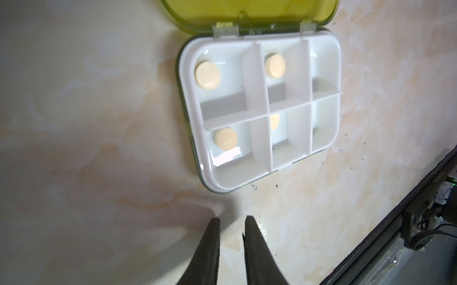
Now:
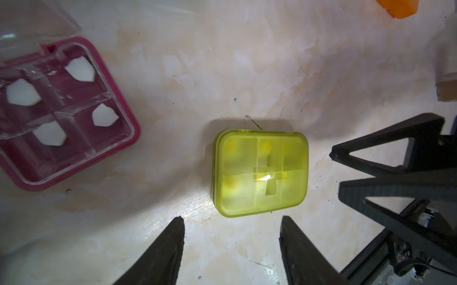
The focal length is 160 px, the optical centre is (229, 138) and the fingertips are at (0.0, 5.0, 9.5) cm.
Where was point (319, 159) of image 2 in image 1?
[348, 109]
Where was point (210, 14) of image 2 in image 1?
out of view
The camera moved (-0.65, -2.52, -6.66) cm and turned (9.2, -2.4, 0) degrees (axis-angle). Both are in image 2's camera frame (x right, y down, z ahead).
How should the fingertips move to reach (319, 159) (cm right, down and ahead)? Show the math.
In image 1: (348, 109)
Lens distortion: small
Without the rotation = (348, 109) rotated by (-9.2, 2.4, 0) degrees = (357, 134)
Parallax in x = 357 - 319 = 38 px
Pixels from centre = 357 - 229 = 128 px
Depth = (focal length * move right - pixels from centre * move ahead) / parallax = (160 * (-0.65) - 128 * (-6.66)) / 38 = (-104 - (-852.48)) / 38 = 748.48 / 38 = 19.7 cm
Right of the camera ~ 11.1 cm
Down from the camera ~ 2.4 cm
From the fingertips = (right, down, depth) - fingertips = (11.1, 2.4, 19.7) - (0.0, 5.0, 9.5) = (11.1, -2.6, 10.2) cm
Would closing now pinch that exact spot? no
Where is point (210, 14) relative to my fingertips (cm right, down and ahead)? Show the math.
In image 1: out of view, so can't triangulate
Depth by eye ~ 13.7 cm
Right of the camera ~ -1.6 cm
Down from the camera ~ -10.0 cm
From the fingertips = (right, down, depth) - fingertips = (-1.6, -10.0, 13.7) - (0.0, 5.0, 9.5) = (-1.6, -15.0, 4.2) cm
Would closing now pinch that exact spot? no
